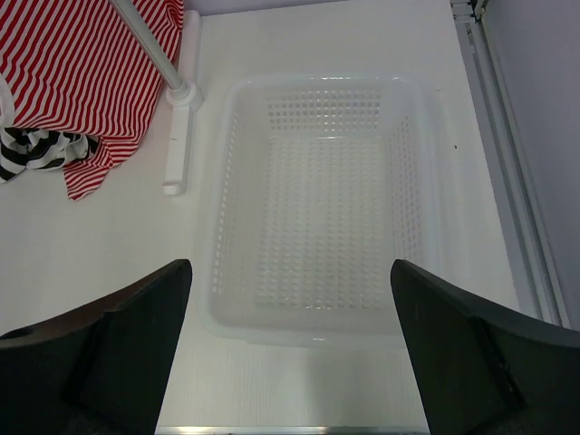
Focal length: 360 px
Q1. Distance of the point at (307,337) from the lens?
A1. The point at (307,337) lies at roughly 37.4 centimetres from the camera.

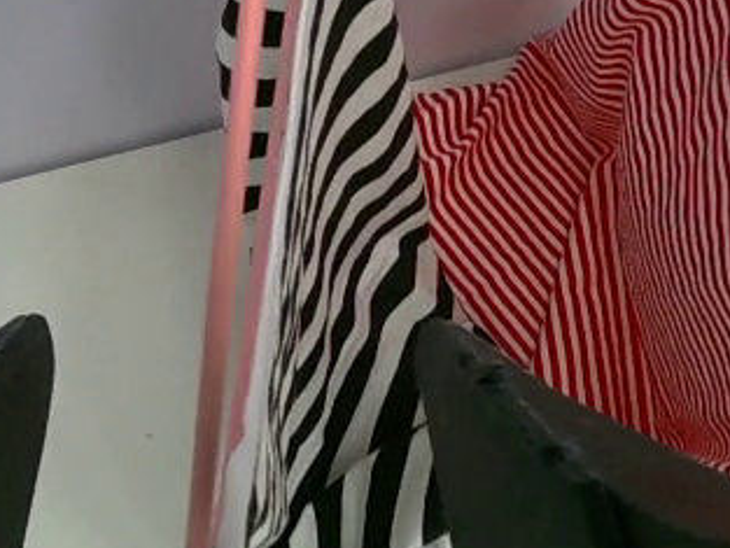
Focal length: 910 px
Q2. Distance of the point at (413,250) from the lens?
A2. The point at (413,250) lies at roughly 53.1 centimetres from the camera.

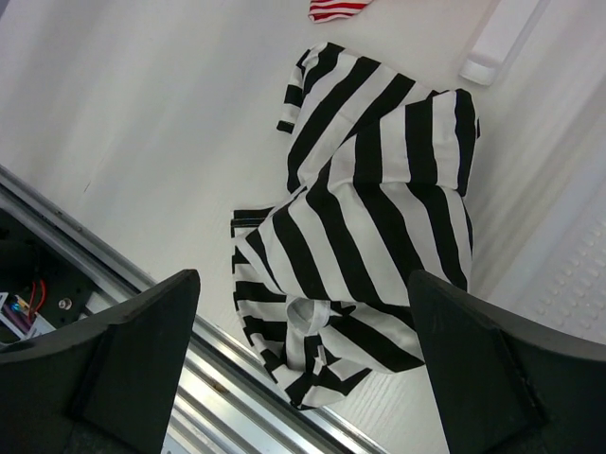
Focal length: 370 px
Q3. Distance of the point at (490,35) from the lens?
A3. The point at (490,35) lies at roughly 31.5 centimetres from the camera.

